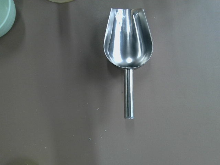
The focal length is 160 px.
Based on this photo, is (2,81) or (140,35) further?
(2,81)

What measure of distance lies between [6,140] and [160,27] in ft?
1.383

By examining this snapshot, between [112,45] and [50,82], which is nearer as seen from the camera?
[112,45]

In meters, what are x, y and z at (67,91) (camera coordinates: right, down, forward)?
(-0.095, 0.020, 0.351)

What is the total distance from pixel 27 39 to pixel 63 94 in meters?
0.149

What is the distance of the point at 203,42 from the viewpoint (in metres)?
0.355

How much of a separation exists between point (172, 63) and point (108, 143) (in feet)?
0.734

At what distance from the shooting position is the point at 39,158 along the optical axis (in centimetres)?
34.2

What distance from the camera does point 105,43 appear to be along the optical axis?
32.0 centimetres

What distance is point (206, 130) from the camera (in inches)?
13.50

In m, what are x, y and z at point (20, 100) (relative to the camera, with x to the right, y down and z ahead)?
(-0.197, 0.041, 0.350)

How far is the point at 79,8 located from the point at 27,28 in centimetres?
12.8

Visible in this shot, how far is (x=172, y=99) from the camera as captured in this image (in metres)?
0.348

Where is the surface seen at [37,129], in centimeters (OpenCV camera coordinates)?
(-15.9, 10.3, 34.6)

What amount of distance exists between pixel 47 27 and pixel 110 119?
0.249 metres

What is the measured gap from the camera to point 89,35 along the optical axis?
1.177 feet

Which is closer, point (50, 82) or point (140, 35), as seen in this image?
point (140, 35)

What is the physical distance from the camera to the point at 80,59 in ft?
1.166

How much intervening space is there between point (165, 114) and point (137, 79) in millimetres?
99

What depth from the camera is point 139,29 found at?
332 mm

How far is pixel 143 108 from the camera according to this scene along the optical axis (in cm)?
34.7
